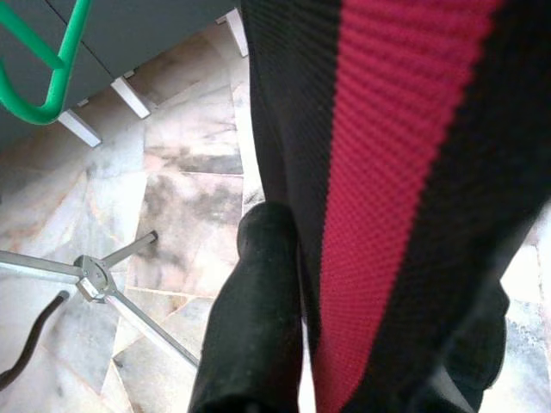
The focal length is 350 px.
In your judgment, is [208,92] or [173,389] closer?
[173,389]

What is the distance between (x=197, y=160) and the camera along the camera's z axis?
3.351 feet

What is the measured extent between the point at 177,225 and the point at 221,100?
43.6 cm

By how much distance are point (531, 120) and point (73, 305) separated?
1.080m

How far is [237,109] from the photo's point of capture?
3.510ft

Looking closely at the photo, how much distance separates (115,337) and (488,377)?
0.901 meters

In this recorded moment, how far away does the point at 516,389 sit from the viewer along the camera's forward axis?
60.6 cm

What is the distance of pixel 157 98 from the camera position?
1.185m

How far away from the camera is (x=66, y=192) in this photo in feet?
3.606

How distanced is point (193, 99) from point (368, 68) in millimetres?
1176

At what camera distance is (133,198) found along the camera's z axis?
3.345 ft

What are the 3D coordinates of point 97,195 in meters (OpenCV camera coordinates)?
(-0.542, -0.043, 1.059)

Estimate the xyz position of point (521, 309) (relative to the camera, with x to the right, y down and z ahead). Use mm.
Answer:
(463, 187, 651)

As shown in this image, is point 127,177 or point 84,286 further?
point 127,177

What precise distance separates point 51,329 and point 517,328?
107.6cm

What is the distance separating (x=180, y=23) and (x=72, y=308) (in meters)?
0.802

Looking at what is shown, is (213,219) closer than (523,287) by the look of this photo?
No

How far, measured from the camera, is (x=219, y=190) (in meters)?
0.955

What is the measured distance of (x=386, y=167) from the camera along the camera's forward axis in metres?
0.052

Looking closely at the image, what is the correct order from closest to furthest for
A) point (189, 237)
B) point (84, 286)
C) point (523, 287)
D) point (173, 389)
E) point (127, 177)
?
point (84, 286)
point (523, 287)
point (173, 389)
point (189, 237)
point (127, 177)

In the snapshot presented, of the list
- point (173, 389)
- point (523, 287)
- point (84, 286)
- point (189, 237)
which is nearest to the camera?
point (84, 286)

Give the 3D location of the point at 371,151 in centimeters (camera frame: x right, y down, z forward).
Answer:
(1.5, -0.9, 5.4)

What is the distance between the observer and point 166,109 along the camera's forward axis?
1.149 meters
